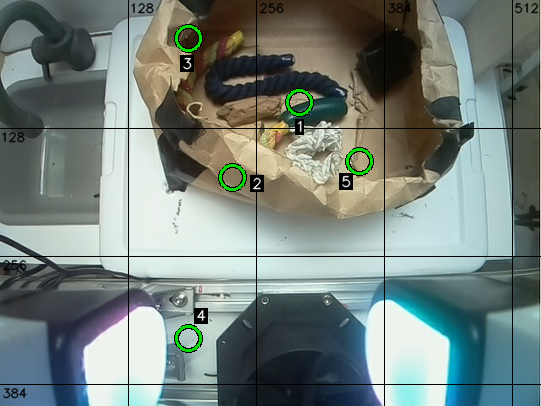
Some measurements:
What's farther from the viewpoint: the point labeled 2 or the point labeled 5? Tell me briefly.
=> Probably the point labeled 5.
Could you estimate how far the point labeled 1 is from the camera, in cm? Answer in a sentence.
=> I'd say 29.0 centimeters.
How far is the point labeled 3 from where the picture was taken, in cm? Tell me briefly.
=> Looks like 29.3 centimeters.
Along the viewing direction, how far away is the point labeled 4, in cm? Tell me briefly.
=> 28.1 centimeters from the camera.
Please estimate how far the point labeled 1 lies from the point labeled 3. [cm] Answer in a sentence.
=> It comes to 13.9 centimeters.
